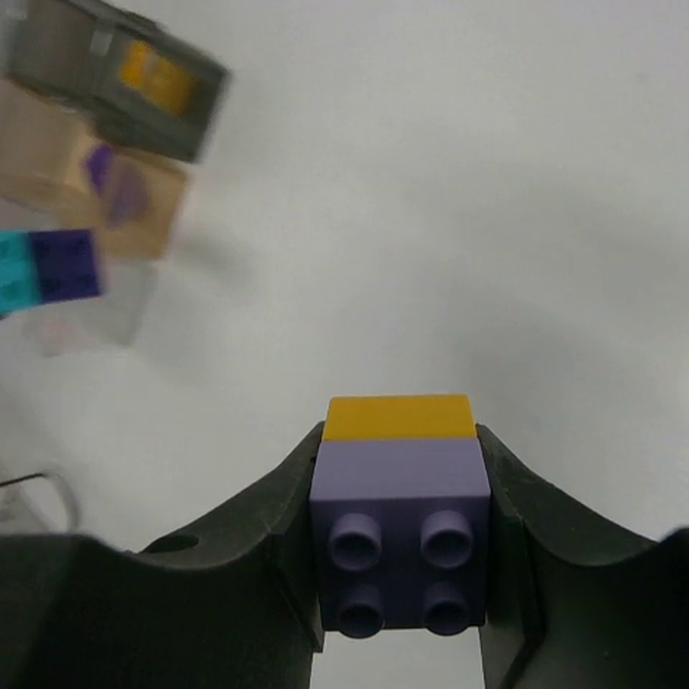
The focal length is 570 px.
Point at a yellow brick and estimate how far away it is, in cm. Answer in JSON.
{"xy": [422, 415], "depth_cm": 11.9}
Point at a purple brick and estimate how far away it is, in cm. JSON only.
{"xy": [396, 505], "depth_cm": 9.6}
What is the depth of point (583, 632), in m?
0.055
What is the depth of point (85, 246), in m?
0.247
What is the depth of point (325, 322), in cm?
37.1
